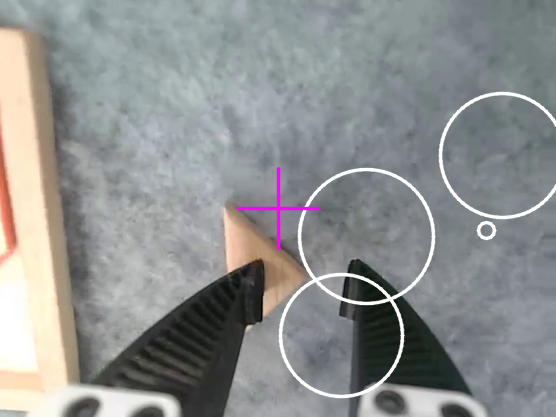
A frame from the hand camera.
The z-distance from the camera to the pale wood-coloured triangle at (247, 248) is 12.2 centimeters.
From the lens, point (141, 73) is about 10.6 centimeters away.
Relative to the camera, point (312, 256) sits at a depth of 12.6 centimeters.
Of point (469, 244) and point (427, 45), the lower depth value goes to point (427, 45).
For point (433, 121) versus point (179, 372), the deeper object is point (433, 121).
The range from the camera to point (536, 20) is 10.1 centimeters.
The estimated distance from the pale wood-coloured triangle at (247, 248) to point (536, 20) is 10.0 centimeters.
